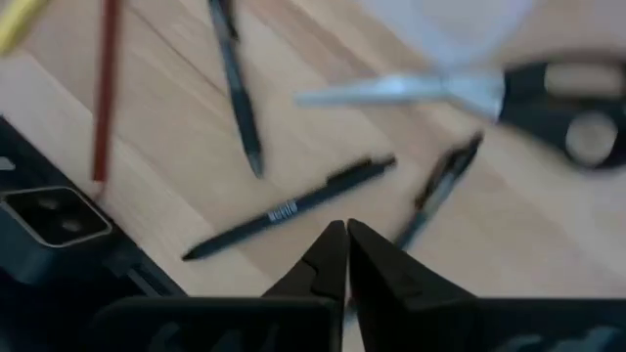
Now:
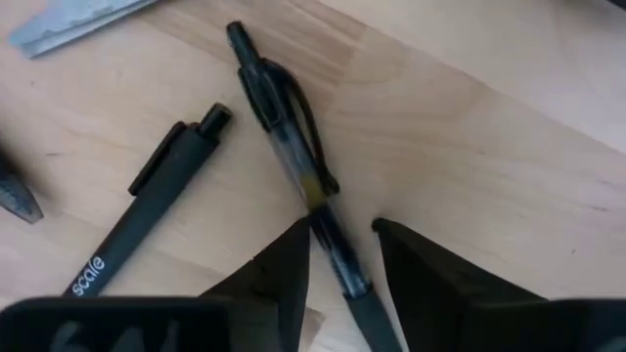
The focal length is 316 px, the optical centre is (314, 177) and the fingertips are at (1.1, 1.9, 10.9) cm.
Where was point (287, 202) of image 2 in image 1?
[396, 212]
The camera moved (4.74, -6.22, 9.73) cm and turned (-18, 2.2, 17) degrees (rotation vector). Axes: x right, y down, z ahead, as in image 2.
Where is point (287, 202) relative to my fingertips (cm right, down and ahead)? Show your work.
Same point in image 1: (396, 212)
Lens distortion: small
With the camera's turn undone = (396, 212) rotated by (18, -2.2, -17) degrees = (377, 89)
Shift in y = 89 - 202 = -113 px
Pixels from centre = 89 - 177 = -88 px
Depth = (focal length · move down - pixels from centre · move ahead) / shift = (316 · (-6.22) - (-88) · 9.73) / (-113) = (-1965.52 - (-856.24)) / (-113) = -1109.28 / (-113) = 9.8 cm
Right of the camera = (x - centre x) · depth / focal length = (287 - 314) · 9.8 / 316 = -0.8 cm
Down from the camera = (y - centre y) · depth / focal length = (202 - 177) · 9.8 / 316 = 0.8 cm
From the fingertips = (right, down, depth) - fingertips = (-0.8, 0.8, 9.8) - (1.1, 1.9, 10.9) = (-1.9, -1.1, -1.1) cm
Is that point where the fingertips would close? maybe
